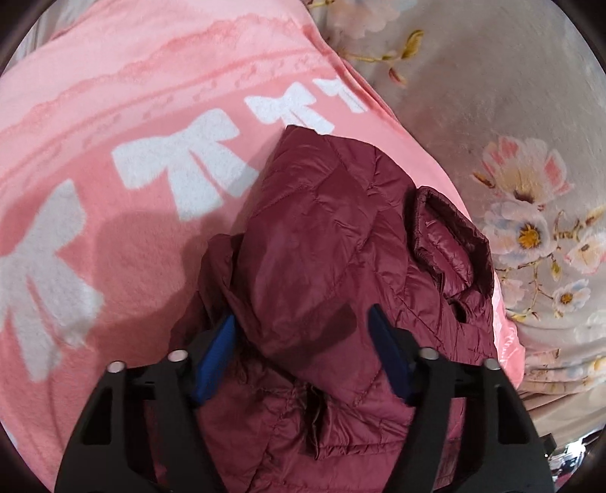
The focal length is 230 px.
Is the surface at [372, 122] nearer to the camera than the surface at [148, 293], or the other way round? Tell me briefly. The surface at [148, 293], by the look of it.
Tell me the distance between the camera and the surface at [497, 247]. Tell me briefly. 0.432m.
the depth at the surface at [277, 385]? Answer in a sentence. Its depth is about 0.116m.
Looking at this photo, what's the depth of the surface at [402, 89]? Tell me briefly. Approximately 0.328m.
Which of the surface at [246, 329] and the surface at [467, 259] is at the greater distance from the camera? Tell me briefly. Probably the surface at [467, 259].
